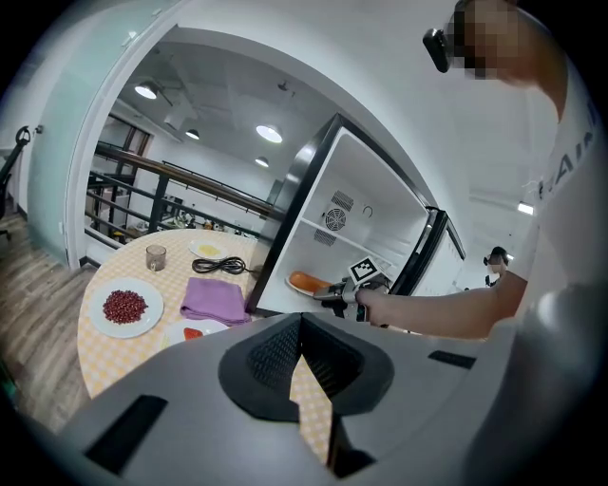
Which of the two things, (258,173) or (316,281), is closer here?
(316,281)

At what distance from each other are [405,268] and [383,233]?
15.1 cm

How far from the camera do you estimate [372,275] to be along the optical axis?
0.29 m

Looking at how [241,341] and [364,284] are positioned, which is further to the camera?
[364,284]

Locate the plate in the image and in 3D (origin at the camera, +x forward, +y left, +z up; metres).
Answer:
(298, 289), at (0.412, 0.012, -0.138)

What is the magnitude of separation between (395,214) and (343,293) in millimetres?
347

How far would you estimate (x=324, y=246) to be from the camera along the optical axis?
1.706 ft

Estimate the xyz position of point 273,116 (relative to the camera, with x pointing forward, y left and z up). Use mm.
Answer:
(2476, 645, 2764)

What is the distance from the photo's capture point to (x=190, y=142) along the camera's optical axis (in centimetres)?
343.5

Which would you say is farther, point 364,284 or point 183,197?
point 183,197

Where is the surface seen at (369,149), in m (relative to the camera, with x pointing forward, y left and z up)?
(0.244, -0.133, 0.190)

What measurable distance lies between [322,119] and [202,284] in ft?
10.63

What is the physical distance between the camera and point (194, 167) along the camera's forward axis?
386.3 cm

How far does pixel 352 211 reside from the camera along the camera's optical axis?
50.6 centimetres

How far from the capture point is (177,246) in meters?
0.40

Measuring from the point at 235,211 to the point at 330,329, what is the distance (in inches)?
218.37

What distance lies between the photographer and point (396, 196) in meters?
0.35

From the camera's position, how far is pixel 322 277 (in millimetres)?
555
